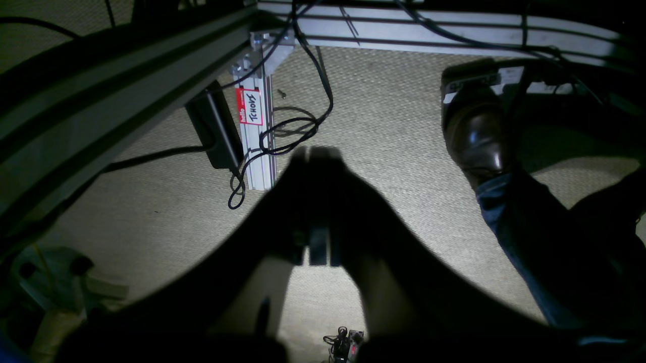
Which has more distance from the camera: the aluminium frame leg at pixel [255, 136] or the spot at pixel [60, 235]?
Of the pair the spot at pixel [60, 235] and the aluminium frame leg at pixel [255, 136], the one farther out is the spot at pixel [60, 235].
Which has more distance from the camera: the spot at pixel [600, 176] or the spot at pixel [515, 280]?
Of the pair the spot at pixel [515, 280] and the spot at pixel [600, 176], the one farther out is the spot at pixel [515, 280].
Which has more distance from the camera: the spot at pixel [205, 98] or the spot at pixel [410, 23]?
Of the pair the spot at pixel [410, 23] and the spot at pixel [205, 98], the one farther out is the spot at pixel [205, 98].
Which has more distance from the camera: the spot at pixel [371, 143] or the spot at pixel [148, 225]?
Of the pair the spot at pixel [148, 225] and the spot at pixel [371, 143], the one farther out is the spot at pixel [148, 225].
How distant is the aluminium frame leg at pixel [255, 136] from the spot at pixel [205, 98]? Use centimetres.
In the real scene, the spot at pixel [205, 98] and the aluminium frame leg at pixel [255, 136] are separated by 13.4 cm, point to point.
